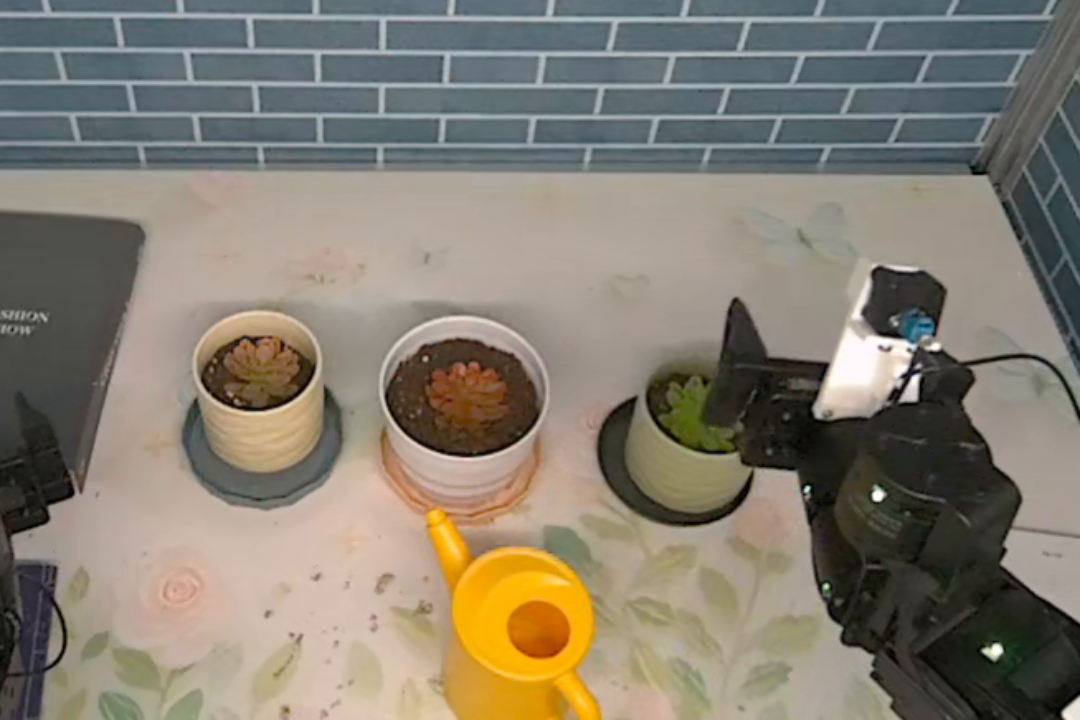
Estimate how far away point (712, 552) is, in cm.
97.6
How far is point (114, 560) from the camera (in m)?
0.958
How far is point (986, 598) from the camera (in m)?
0.613
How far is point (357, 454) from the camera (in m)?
1.029
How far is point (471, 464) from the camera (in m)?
0.912
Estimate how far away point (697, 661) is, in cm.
91.1
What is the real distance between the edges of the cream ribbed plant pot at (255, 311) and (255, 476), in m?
0.134
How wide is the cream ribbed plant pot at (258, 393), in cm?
10.0
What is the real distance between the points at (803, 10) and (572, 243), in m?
0.302
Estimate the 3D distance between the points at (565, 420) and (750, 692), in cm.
26.0
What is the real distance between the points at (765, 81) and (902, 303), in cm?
62.4
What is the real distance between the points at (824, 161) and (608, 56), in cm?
28.9
